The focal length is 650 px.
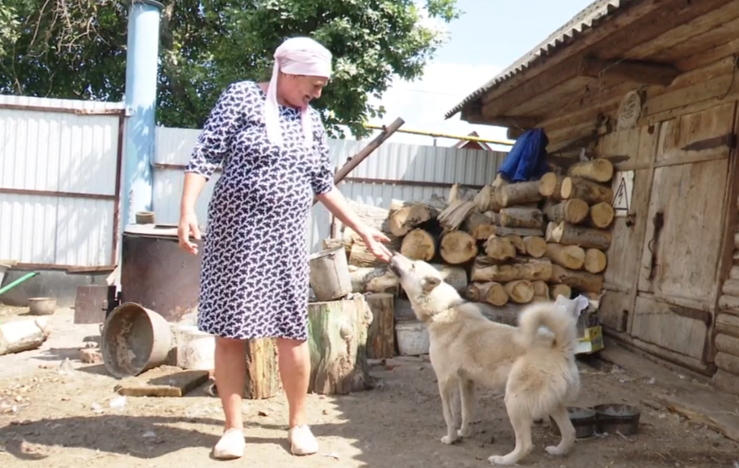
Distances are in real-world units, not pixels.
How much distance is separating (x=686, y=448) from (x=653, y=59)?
11.6ft

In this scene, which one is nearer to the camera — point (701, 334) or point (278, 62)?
point (278, 62)

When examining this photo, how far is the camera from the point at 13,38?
1218 cm

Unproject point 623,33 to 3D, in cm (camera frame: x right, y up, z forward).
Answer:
(203, 160, 519)

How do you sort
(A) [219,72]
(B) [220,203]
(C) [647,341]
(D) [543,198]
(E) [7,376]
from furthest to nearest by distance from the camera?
(A) [219,72] > (D) [543,198] > (C) [647,341] > (E) [7,376] > (B) [220,203]

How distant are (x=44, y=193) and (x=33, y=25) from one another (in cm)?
573

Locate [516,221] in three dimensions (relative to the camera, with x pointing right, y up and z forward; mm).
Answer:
(1545, 132, 6828)

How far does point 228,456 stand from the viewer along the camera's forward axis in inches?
126

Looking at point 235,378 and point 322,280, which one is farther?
point 322,280

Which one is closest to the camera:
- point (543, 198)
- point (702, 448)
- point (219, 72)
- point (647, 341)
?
point (702, 448)

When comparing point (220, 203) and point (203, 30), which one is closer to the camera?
point (220, 203)

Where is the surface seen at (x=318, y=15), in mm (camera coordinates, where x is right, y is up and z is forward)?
(-817, 3523, 10469)

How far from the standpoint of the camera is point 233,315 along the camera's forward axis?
10.3 ft

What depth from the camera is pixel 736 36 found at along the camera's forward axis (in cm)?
505

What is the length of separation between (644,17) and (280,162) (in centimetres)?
319

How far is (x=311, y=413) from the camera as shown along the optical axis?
14.1 feet

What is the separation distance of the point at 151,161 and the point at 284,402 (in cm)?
550

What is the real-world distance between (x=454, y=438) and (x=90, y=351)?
340 centimetres

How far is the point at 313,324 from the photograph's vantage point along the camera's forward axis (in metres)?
4.85

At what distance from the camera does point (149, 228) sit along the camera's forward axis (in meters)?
6.07

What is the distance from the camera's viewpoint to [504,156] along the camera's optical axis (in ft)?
32.2

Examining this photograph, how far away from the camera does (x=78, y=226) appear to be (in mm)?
8750

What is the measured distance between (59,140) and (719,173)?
25.7ft
